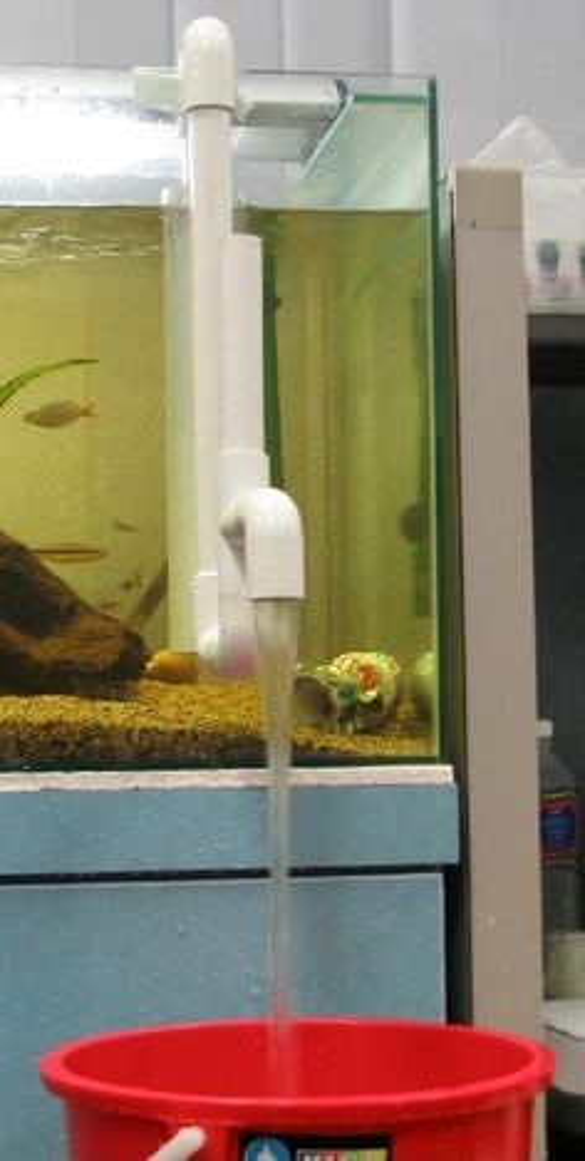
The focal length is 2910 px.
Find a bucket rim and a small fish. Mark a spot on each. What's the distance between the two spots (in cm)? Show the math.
Bucket rim: at (293, 1102), depth ≈ 159.9 cm
Small fish: at (70, 554), depth ≈ 213.9 cm
Offset in the image plane ≈ 34.7 cm
Depth offset = 213.9 − 159.9 = 54.0 cm
Straight-line distance = √(offset in the image plane² + depth offset²) = √(34.7² + 54.0²) = 64.2 cm
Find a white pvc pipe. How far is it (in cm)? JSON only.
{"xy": [204, 271], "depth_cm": 200.7}
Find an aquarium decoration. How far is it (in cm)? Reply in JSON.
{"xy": [348, 693], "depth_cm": 209.0}
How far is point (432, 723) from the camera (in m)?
2.08
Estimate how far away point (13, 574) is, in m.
2.09
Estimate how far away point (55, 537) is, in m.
2.14
